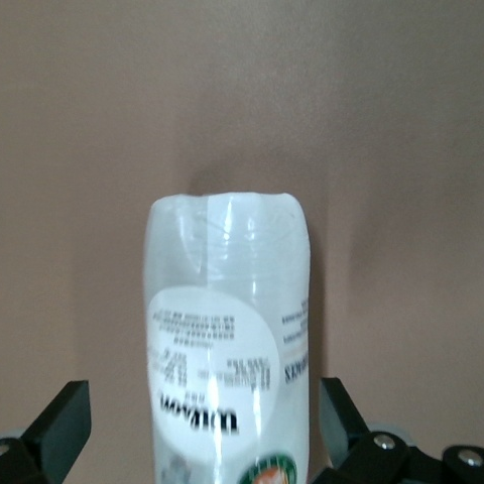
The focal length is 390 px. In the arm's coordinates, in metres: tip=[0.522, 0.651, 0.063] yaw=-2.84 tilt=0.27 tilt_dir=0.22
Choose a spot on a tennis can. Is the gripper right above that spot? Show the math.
Tennis can: pixel (228, 344)
Spot straight below the gripper: (204, 385)
Offset right in the image ≈ 0.012 m
Offset up in the image ≈ 0.020 m
Image right, in the arm's axes = (cos(yaw), sin(yaw)) = (cos(-2.84), sin(-2.84)) = (-0.955, -0.297)
Image up, in the arm's axes = (-sin(yaw), cos(yaw)) = (0.297, -0.955)
Move = offset right · image right + offset up · image up = 0.012 · (-0.955, -0.297) + 0.020 · (0.297, -0.955) = (-0.006, -0.023) m
New position = tip + move = (0.522, 0.651) + (-0.006, -0.023) = (0.516, 0.628) m
Length of the move = √((-0.006)² + (-0.023)²) = 0.024 m
Lined up (within 0.02 m)? 0.024 ≥ 0.02, so no
